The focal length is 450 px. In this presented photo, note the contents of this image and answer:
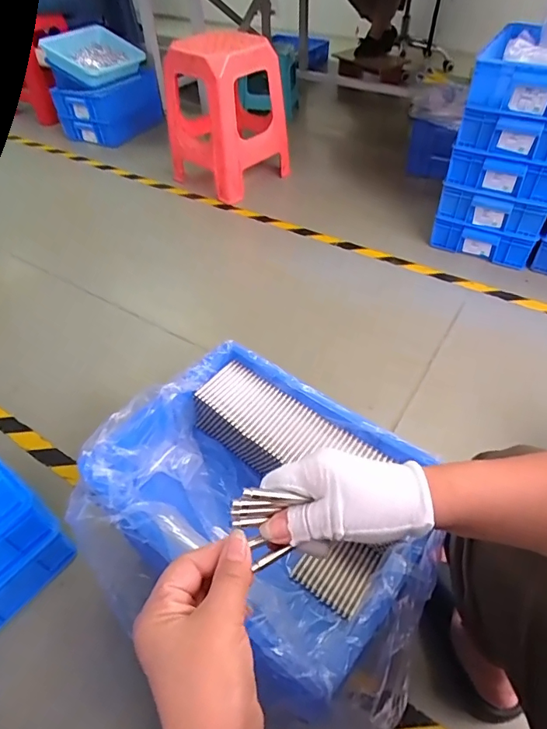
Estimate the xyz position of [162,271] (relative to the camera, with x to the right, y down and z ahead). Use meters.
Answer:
(-0.404, -0.337, 1.640)

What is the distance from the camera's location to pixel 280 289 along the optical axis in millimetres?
1545

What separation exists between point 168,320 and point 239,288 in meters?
0.295

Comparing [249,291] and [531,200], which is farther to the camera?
[249,291]

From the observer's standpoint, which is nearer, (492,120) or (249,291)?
(492,120)

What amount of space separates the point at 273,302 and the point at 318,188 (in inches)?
21.49

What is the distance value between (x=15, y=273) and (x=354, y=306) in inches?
42.05

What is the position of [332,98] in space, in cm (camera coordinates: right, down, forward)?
(27.7, -125.5, 213.3)

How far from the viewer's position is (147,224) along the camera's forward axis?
1.640 meters

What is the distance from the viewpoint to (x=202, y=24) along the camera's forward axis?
1.928 metres

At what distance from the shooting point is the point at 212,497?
667mm

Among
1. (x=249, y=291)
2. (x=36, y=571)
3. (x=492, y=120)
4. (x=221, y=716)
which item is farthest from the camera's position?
(x=249, y=291)

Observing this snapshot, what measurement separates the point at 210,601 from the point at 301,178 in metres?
1.720

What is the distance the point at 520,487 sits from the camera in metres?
0.323

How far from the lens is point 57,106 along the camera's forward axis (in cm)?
186.5

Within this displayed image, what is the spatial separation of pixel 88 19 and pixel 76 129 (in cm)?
48.9

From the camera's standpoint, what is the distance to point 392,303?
55.60 inches

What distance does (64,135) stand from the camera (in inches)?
78.24

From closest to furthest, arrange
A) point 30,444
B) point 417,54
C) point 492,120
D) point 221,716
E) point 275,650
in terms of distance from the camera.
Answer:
point 221,716, point 275,650, point 30,444, point 492,120, point 417,54

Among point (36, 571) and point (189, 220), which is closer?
point (36, 571)

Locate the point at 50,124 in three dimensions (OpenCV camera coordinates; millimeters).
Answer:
(-978, -1053, 1987)

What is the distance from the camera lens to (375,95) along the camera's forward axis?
197.5cm

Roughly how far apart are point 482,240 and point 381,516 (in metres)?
1.240
